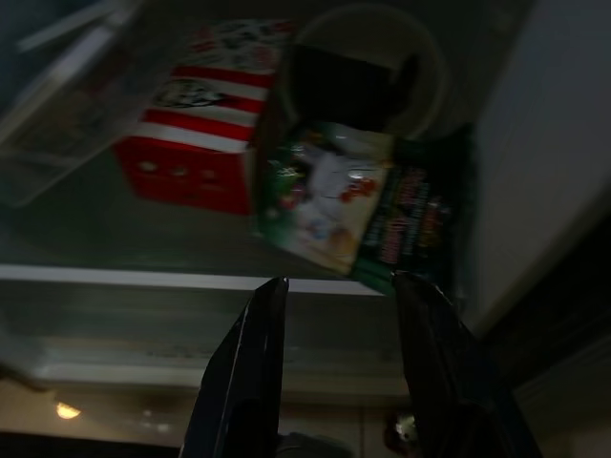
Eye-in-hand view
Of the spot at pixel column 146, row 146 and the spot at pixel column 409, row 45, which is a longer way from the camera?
The spot at pixel column 409, row 45.

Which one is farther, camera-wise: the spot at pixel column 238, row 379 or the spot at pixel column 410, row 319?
The spot at pixel column 410, row 319.

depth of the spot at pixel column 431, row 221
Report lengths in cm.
31.1 cm.

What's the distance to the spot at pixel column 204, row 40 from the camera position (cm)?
37.4 cm.

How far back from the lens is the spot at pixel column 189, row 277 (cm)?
29.7 cm.

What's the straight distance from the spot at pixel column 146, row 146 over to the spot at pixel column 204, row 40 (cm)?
14.6 cm.

